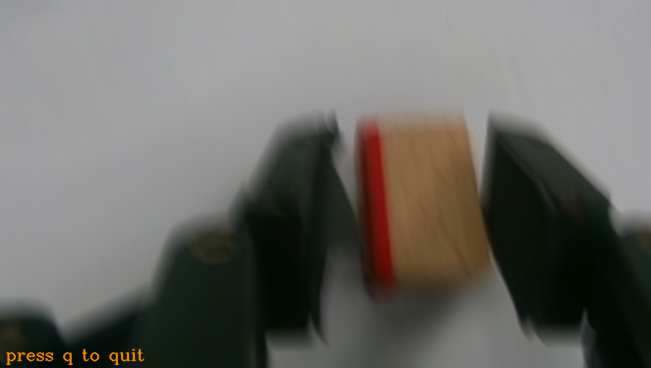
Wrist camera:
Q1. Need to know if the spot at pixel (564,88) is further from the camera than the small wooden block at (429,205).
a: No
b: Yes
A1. b: Yes

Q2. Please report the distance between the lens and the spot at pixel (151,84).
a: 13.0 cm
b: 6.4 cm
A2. a: 13.0 cm

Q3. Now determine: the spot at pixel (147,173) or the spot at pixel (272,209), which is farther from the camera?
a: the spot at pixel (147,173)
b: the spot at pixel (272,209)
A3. a: the spot at pixel (147,173)

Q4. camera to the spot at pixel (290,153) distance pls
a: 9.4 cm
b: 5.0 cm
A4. a: 9.4 cm

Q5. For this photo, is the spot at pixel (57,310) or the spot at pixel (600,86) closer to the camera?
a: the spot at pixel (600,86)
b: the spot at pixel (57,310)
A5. b: the spot at pixel (57,310)

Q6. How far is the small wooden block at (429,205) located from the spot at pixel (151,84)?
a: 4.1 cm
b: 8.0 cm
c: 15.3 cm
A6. b: 8.0 cm

